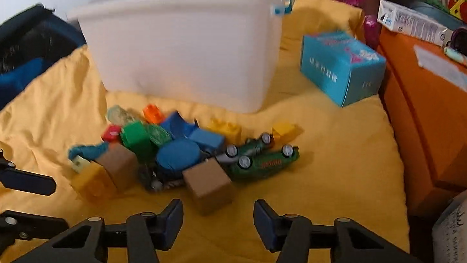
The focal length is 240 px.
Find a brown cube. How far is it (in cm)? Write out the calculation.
Position in the image: (211, 188)
Edges: (199, 163), (220, 206)
Span in the image = √((220 − 199)² + (206 − 163)²) = 48 px
Physical span ≈ 3.6 cm
Depth = focal length × physical span ÷ span in the image = 240 × 3.6 ÷ 48 = 18.0 cm
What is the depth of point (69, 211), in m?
0.18
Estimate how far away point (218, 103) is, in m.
0.25
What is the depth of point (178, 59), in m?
0.22
